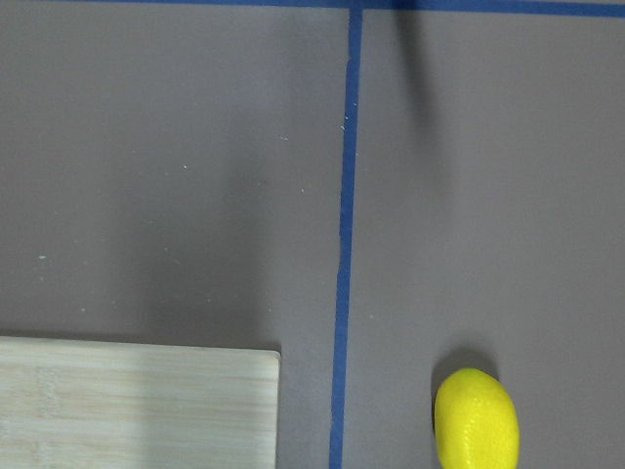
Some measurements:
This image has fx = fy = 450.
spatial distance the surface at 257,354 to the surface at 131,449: 12 centimetres.
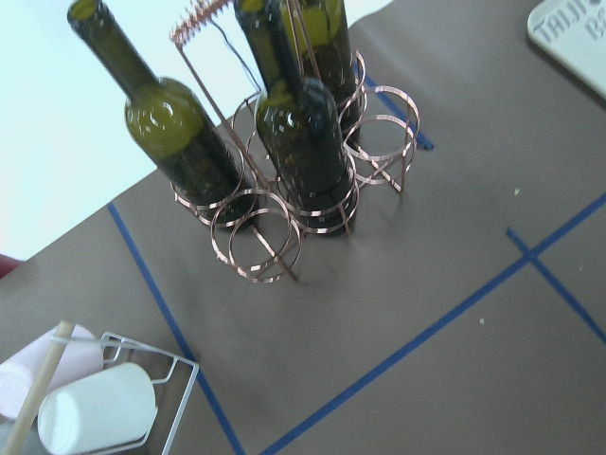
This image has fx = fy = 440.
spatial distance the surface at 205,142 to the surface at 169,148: 4 centimetres.
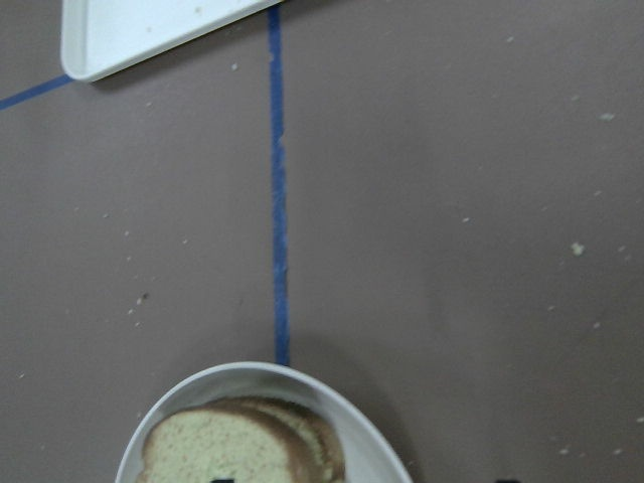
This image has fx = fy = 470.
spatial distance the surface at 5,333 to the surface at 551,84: 45 centimetres.
